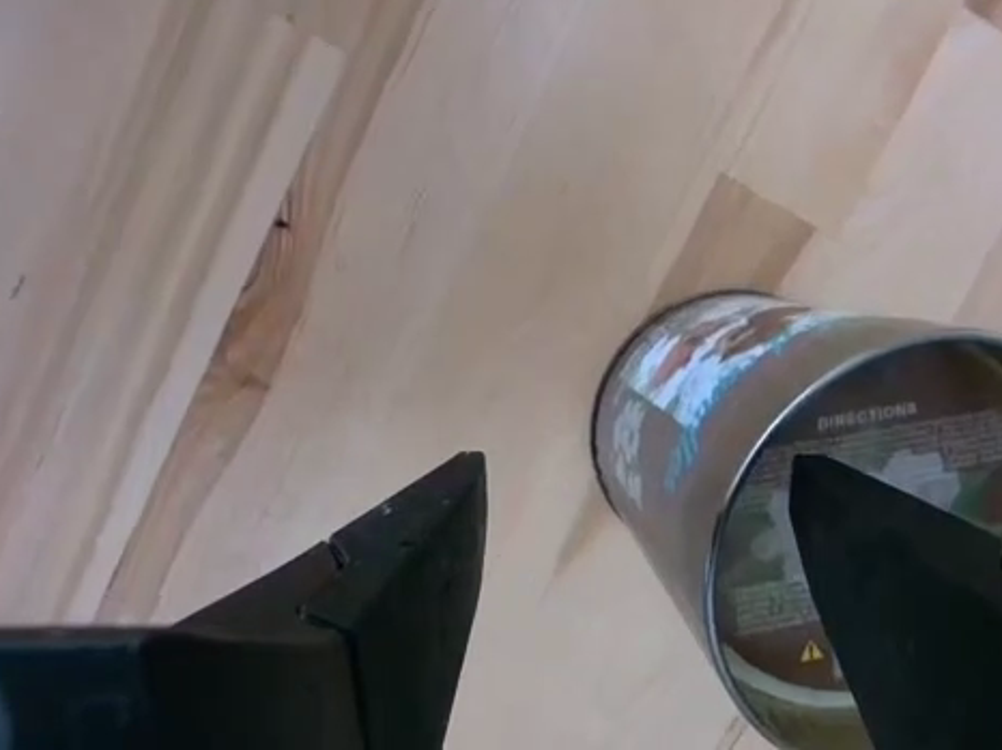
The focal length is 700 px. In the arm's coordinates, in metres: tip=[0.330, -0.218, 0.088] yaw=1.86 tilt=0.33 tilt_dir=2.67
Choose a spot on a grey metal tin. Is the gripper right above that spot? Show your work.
Grey metal tin: at (742, 407)
Going straight down, the gripper lands at: (545, 410)
Offset right in the image ≈ 0.016 m
Offset up in the image ≈ 0.013 m
Image right, in the arm's axes = (cos(yaw), sin(yaw)) = (cos(1.86), sin(1.86)) = (-0.285, 0.958)
Image up, in the arm's axes = (-sin(yaw), cos(yaw)) = (-0.958, -0.285)
Move = offset right · image right + offset up · image up = 0.016 · (-0.285, 0.958) + 0.013 · (-0.958, -0.285) = (-0.017, 0.012) m
Target = tip + move = (0.330, -0.218) + (-0.017, 0.012) = (0.313, -0.206) m
Length of the move = √((-0.017)² + 0.012²) = 0.021 m
Lined up (within 0.02 m)? 0.021 ≥ 0.02, so no
